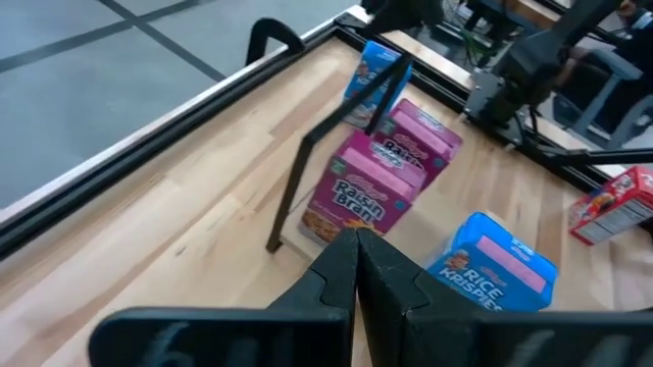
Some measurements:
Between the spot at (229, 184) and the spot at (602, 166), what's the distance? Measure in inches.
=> Close to 28.8 inches.
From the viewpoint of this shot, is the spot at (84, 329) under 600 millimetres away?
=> yes
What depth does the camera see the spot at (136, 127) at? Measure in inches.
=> I'd say 58.9 inches.
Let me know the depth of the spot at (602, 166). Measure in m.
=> Somewhere near 0.668 metres.
